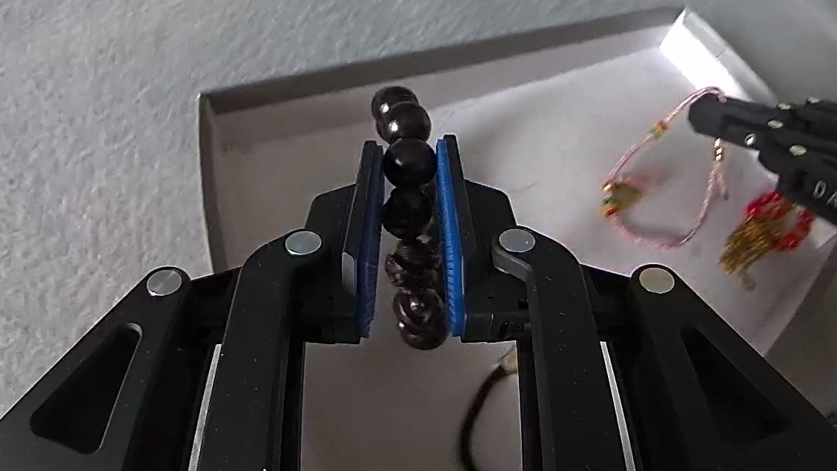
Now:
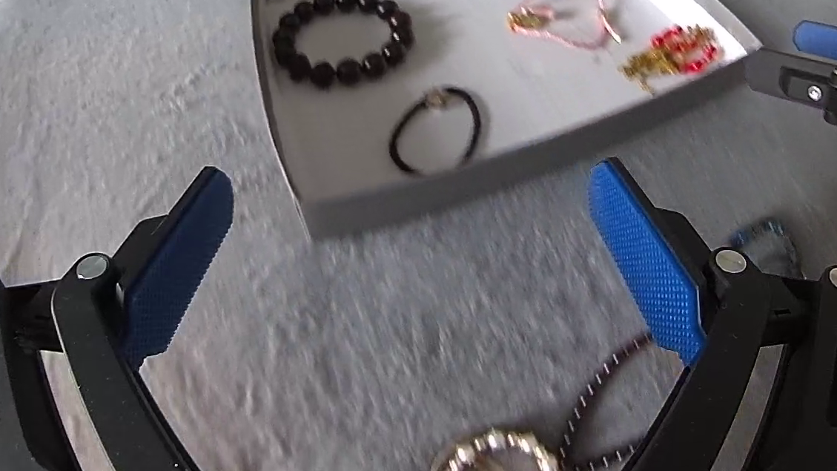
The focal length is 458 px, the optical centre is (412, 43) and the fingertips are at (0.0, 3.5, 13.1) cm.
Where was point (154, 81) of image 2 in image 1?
[64, 299]
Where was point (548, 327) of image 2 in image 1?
out of view
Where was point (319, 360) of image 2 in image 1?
out of view
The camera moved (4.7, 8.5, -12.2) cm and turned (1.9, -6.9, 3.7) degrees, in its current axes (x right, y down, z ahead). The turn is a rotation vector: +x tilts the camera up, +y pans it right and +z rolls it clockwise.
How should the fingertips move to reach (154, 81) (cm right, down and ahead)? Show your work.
Same point in image 1: (64, 299)
Lens distortion: too large to triangulate
Estimated depth ≈ 24.6 cm
Right of the camera ≈ -15.7 cm
Down from the camera ≈ 2.3 cm
Offset = (right, down, depth) - fingertips = (-15.7, 2.3, 24.6) - (0.0, 3.5, 13.1) = (-15.7, -1.2, 11.5) cm
Between the fingers? no
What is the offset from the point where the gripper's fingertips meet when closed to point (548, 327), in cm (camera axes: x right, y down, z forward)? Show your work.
Same point in image 1: out of view, so can't triangulate
Estimated depth ≈ 15.3 cm
Right of the camera ≈ 5.5 cm
Down from the camera ≈ 11.5 cm
Offset = (right, down, depth) - fingertips = (5.5, 11.5, 15.3) - (0.0, 3.5, 13.1) = (5.5, 8.0, 2.2) cm
Between the fingers? no
